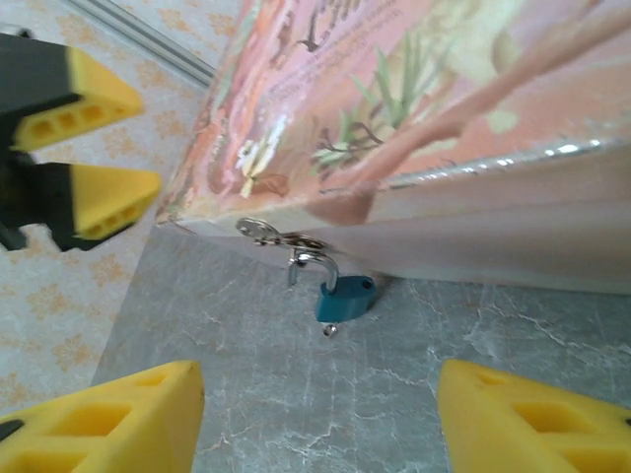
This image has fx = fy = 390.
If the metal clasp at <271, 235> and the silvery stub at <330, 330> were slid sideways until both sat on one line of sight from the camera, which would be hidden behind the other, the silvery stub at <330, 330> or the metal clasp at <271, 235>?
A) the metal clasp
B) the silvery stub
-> B
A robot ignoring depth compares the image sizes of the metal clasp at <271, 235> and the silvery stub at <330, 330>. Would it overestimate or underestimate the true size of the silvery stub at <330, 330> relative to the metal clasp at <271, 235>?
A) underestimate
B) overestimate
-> A
